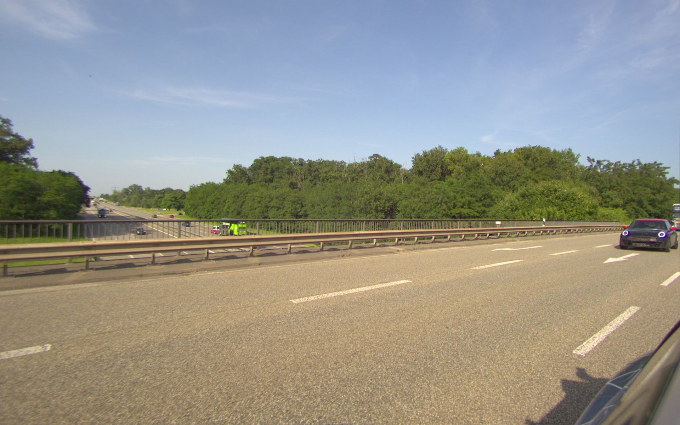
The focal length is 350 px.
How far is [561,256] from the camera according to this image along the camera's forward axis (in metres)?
12.5

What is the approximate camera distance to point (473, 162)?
7148cm

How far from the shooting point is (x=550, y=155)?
7090 centimetres

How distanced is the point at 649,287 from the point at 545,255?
543cm

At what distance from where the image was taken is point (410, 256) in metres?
11.7

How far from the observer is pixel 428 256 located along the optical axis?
38.7ft

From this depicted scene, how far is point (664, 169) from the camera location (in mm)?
58367

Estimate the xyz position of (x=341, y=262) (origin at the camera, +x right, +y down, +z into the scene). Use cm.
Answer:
(17, 150, 1020)

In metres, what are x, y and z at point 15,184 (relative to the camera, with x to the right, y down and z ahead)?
(-59.02, -4.25, 64.80)

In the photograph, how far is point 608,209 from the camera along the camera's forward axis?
4565 centimetres

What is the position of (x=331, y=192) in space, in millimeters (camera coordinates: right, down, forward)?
(-875, -3446, 79776)

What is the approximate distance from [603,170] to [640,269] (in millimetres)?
62167

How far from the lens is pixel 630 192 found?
5430 centimetres

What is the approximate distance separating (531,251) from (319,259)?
345 inches

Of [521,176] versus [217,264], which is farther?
[521,176]

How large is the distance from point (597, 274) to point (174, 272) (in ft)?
33.2

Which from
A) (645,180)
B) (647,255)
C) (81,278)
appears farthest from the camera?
(645,180)

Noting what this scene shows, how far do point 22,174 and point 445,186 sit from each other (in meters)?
87.0

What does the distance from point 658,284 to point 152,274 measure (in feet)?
35.7

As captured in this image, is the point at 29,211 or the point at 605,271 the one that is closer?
the point at 605,271

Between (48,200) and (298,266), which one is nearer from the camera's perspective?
(298,266)

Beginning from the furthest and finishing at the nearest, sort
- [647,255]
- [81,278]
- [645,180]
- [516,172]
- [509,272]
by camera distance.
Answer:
[516,172] > [645,180] > [647,255] > [509,272] > [81,278]

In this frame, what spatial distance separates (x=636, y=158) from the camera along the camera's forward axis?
2467 inches
